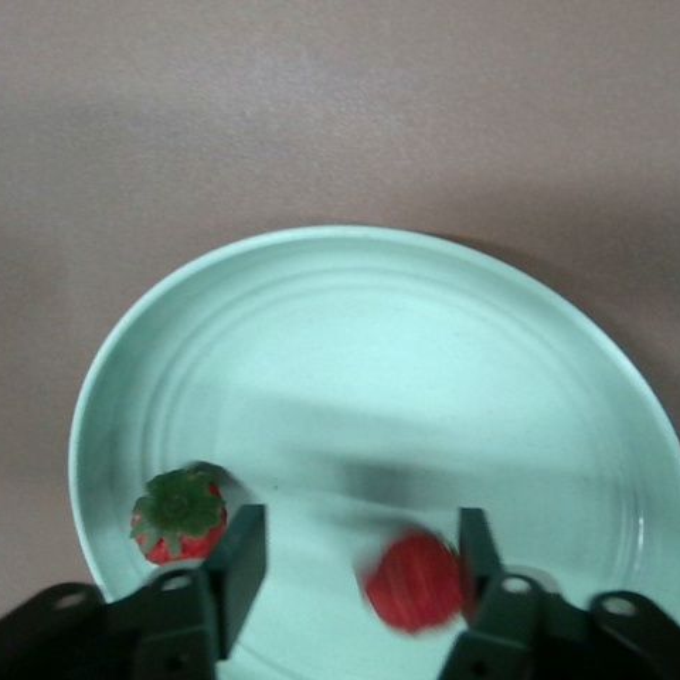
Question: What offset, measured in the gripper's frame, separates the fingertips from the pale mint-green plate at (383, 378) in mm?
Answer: Right: 6 mm, then up: 50 mm, then forward: 18 mm

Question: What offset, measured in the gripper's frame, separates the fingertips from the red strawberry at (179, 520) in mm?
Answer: Left: 61 mm, then up: 3 mm, then forward: 16 mm

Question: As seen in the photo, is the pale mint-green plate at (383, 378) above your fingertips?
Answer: Yes

